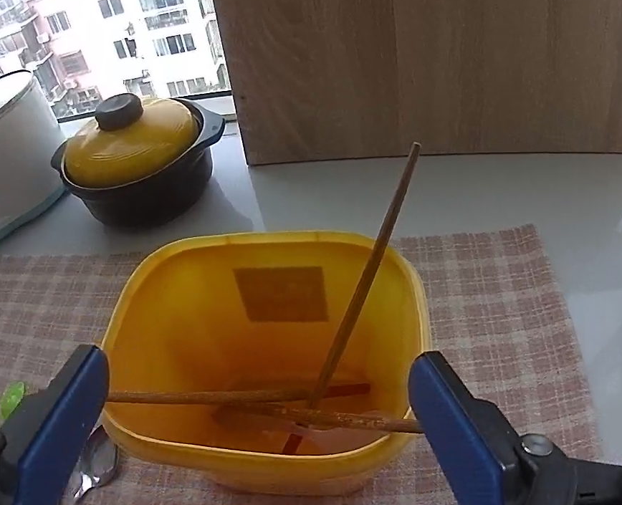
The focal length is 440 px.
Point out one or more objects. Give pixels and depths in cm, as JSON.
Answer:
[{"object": "spoon", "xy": [97, 470], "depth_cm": 27.2}, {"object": "yellow plastic container", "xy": [180, 305], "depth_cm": 24.1}]

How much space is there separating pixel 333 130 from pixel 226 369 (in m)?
0.283

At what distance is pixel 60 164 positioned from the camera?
0.412 meters

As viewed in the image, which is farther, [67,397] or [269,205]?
[269,205]

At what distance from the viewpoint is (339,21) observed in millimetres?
383

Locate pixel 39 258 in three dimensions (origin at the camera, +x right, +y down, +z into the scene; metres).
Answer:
(-0.302, 0.010, 0.426)

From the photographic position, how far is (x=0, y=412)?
0.302 meters

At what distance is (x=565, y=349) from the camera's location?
0.303 m

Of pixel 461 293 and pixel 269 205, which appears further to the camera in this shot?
pixel 269 205

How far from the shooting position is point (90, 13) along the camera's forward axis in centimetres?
47.5

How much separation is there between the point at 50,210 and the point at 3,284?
12.4 centimetres

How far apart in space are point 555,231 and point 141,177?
40.6cm

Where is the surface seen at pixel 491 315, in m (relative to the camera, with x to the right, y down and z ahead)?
(0.148, 0.052, 0.337)

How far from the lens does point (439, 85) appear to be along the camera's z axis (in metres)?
0.424

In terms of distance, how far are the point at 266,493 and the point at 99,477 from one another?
0.127 m

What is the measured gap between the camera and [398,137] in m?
0.468

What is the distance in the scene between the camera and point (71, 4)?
0.459 meters

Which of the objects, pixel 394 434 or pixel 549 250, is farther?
pixel 549 250
